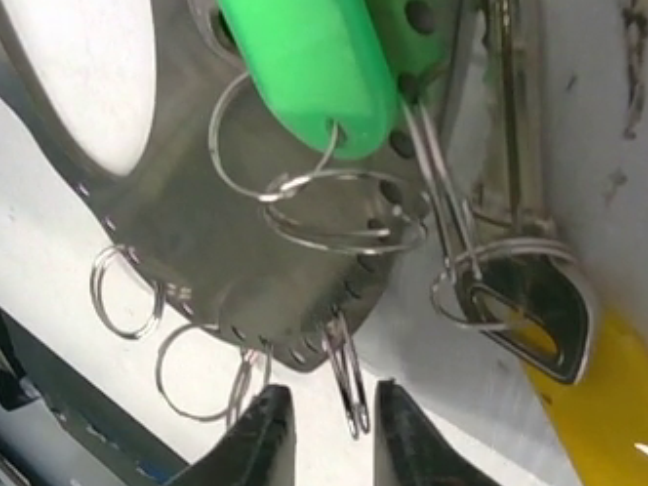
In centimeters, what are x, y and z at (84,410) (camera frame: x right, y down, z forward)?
(-11.0, 7.8, 38.7)

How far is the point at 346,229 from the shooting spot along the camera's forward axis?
12.4 cm

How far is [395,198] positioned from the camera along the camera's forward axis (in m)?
0.113

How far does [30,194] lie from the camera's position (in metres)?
0.233

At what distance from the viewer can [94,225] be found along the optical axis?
21.3cm

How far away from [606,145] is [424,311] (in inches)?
1.97

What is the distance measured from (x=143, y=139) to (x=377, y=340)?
5.8 centimetres

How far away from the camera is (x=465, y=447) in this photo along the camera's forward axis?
0.153m

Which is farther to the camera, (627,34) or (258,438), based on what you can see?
(258,438)

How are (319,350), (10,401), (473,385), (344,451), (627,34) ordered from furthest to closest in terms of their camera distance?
(10,401) → (344,451) → (319,350) → (473,385) → (627,34)

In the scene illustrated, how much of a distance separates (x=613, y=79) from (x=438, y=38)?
2.0 centimetres

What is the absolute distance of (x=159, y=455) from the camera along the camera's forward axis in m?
0.341

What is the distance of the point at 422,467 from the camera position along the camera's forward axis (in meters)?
0.099

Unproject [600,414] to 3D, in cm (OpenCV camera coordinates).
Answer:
(3.7, 2.3, 11.1)

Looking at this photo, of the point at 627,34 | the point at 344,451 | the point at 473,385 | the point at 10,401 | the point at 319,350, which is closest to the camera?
the point at 627,34

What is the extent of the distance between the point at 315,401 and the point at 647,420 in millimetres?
93

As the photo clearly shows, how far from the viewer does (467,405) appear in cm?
14.2

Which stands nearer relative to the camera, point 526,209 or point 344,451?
point 526,209

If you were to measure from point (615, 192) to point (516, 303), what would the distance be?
2.2 centimetres

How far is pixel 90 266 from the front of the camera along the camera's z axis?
237mm

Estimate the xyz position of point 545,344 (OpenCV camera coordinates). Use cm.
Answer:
(2.9, 1.3, 10.8)

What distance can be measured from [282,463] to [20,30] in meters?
0.105
